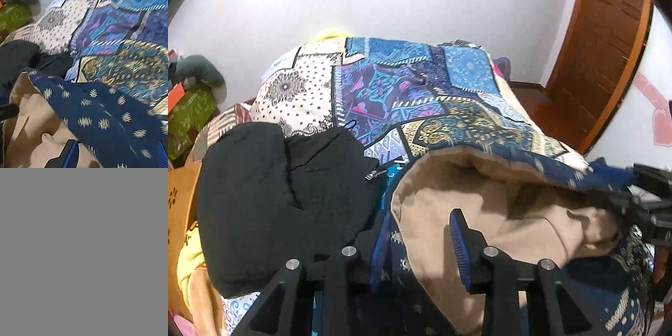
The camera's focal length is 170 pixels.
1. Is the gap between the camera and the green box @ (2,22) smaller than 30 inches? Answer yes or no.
no
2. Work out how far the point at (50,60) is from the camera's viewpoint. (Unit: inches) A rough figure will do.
approx. 17 inches
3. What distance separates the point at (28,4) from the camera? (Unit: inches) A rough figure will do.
approx. 60 inches
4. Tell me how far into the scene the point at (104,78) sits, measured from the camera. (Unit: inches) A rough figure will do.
approx. 10 inches
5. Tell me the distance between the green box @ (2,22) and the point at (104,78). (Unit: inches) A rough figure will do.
approx. 57 inches
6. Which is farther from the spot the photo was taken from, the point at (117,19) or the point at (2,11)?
the point at (2,11)
